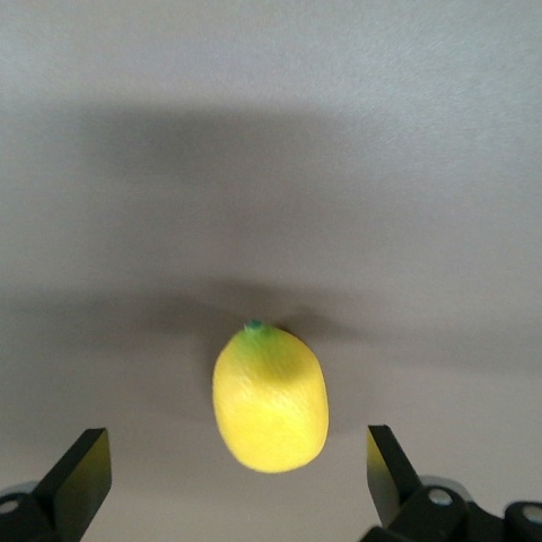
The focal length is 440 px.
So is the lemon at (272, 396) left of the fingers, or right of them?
right
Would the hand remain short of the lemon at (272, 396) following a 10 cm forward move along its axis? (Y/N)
N
